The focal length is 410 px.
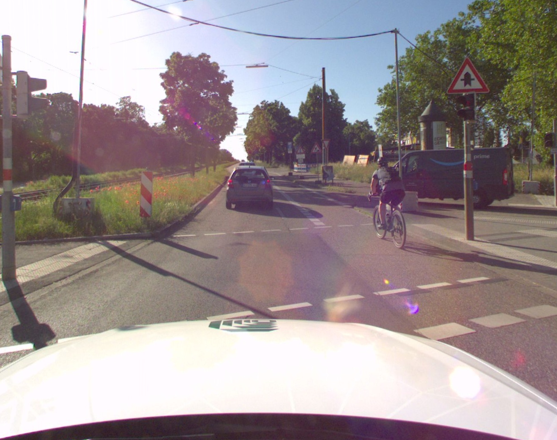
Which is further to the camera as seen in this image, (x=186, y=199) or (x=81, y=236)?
(x=186, y=199)

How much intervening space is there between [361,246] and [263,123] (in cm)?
6979

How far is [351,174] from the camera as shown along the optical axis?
1267 inches

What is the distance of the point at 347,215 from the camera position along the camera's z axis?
43.7 ft

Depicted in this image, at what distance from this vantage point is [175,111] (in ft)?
89.5

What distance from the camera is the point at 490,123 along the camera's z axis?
45646 millimetres

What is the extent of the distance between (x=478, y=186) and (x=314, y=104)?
170 ft

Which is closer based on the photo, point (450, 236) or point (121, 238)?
point (121, 238)

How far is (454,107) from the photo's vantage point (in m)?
51.2

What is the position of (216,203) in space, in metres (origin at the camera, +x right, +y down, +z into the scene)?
(-2.56, -0.68, 16.44)

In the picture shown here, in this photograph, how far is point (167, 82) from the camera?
2633cm

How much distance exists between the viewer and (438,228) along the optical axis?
10615mm

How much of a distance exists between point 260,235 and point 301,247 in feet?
4.56

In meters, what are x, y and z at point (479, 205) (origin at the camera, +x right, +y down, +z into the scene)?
(7.12, -0.61, 15.78)

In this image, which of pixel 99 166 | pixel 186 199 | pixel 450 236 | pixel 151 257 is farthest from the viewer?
pixel 99 166

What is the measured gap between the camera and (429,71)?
46.1 m

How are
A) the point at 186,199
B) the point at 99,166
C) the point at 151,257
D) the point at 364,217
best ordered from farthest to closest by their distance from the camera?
the point at 99,166 > the point at 186,199 > the point at 364,217 > the point at 151,257

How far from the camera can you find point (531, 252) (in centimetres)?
796

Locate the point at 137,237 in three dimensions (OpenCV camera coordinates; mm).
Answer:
(-3017, 364, 8611)

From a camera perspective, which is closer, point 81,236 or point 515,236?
point 81,236

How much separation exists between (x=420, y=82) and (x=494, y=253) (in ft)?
144

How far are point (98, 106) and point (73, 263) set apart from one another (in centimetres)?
7391

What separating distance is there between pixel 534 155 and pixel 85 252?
2231 cm
